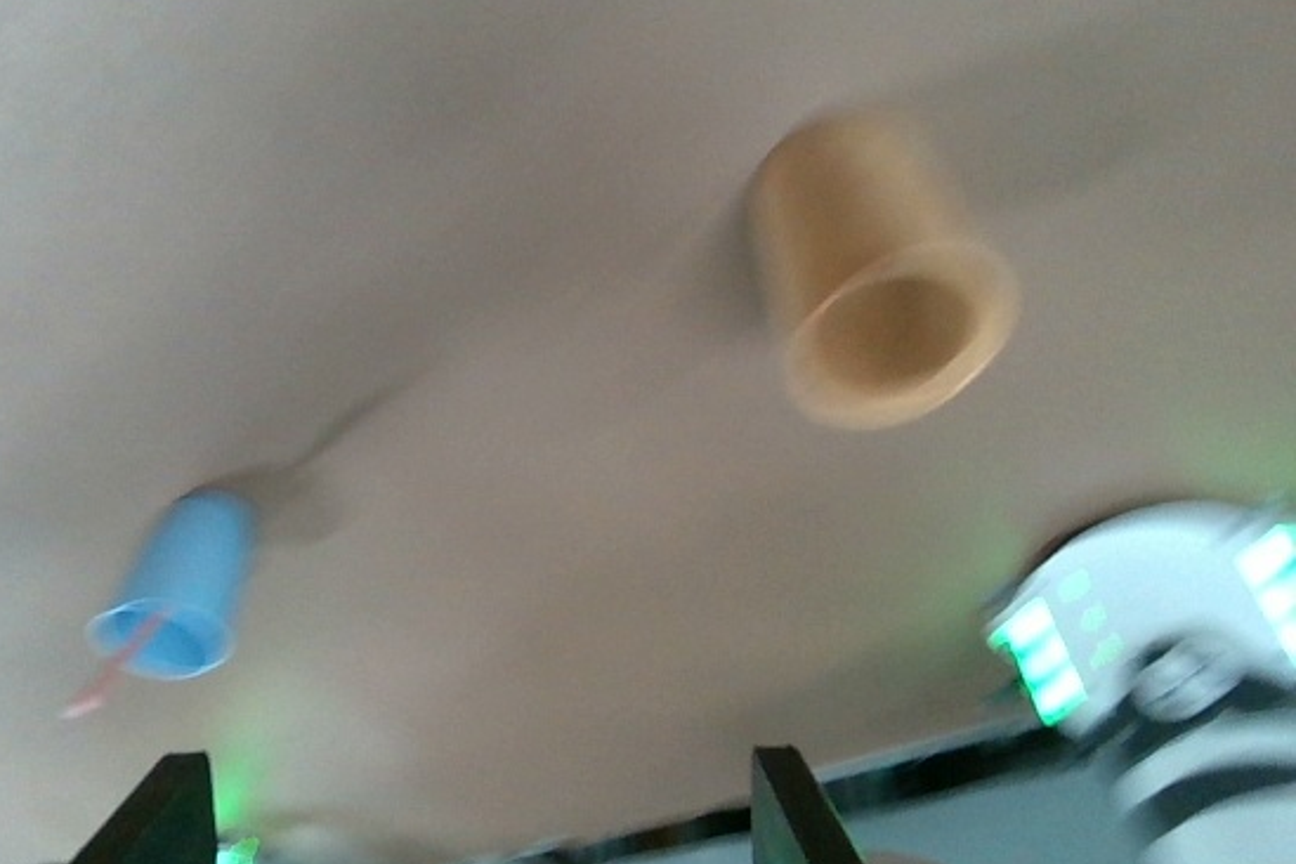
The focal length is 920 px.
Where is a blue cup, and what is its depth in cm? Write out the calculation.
Pixel: (180, 586)
Opposite edges: (135, 674), (250, 506)
Size in the image = √((250 - 135)² + (674 - 506)²) = 204 px
Real size ≈ 13.1 cm
Depth = focal length × real size / size in the image = 920 × 13.1 / 204 = 59.1 cm
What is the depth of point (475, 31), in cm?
40.9
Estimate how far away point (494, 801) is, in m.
0.951
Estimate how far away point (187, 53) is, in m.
0.421
